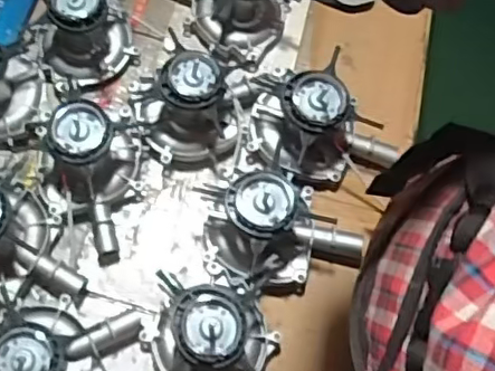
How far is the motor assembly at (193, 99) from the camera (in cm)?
66.9
